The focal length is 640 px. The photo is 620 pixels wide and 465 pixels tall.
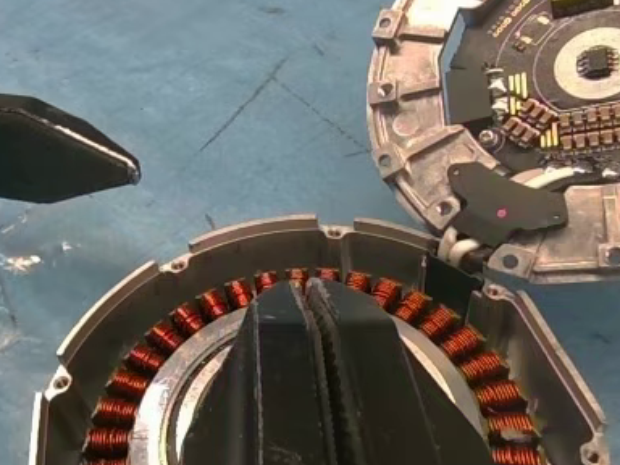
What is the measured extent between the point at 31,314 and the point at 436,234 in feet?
0.366

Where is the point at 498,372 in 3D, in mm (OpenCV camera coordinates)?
(34, 25, 120)

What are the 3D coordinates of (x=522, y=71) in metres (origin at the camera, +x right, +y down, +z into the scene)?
(0.045, -0.034, 0.143)

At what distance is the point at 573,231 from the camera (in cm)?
12.5

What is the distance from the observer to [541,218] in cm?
12.6

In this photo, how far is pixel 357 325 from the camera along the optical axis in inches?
3.34

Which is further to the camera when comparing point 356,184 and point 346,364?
point 356,184

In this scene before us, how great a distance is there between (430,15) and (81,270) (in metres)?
0.117

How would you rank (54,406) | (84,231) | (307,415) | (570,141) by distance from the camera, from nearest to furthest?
(307,415), (54,406), (570,141), (84,231)

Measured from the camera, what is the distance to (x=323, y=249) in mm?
141

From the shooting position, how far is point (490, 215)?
0.130 m

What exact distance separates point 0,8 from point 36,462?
11.70 inches

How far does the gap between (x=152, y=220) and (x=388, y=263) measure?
0.283ft

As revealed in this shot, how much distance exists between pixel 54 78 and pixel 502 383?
228 mm

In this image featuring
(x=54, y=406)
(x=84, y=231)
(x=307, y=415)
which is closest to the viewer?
(x=307, y=415)

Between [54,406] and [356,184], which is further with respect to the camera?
[356,184]

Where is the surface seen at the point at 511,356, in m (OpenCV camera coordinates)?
(0.037, 0.023, 0.124)

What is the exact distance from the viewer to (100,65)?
270mm

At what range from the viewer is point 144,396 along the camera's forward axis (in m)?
0.119

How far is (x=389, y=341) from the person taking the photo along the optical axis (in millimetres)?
84

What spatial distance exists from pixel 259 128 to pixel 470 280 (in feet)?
0.387

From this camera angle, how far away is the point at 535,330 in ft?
0.392
